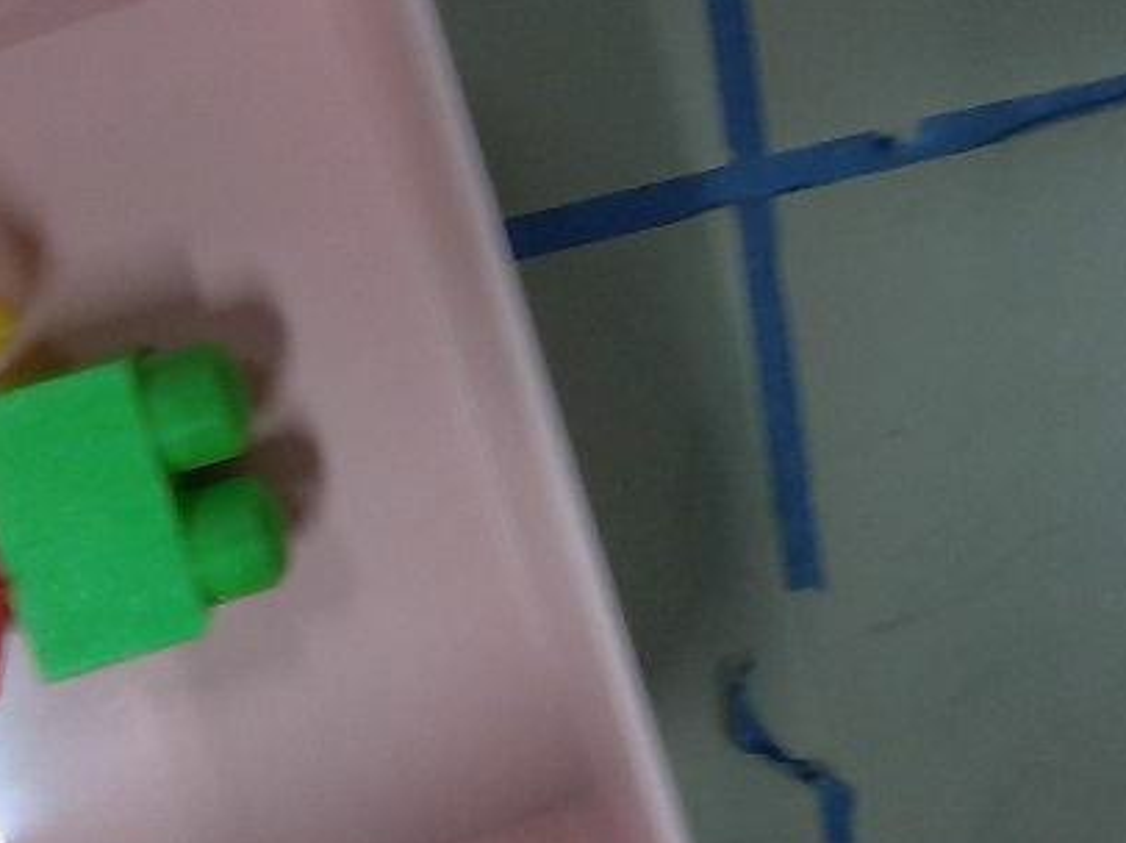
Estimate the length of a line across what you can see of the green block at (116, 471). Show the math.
Real span ≈ 6.2 cm
Opposite edges: (85, 369), (170, 644)
Span in pixels = √((170 - 85)² + (644 - 369)²) = 288 px
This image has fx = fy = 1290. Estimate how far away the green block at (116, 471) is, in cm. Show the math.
Distance from the camera = focal length · real span / span in pixels = 1290 · 6.2 / 288 = 27.8 cm
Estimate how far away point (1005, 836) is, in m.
0.349
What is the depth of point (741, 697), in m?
0.333
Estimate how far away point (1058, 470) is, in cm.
32.6
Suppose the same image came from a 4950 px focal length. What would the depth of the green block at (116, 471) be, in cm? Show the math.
Distance from the camera = focal length · real span / span in pixels = 4950 · 6.2 / 288 = 106.6 cm
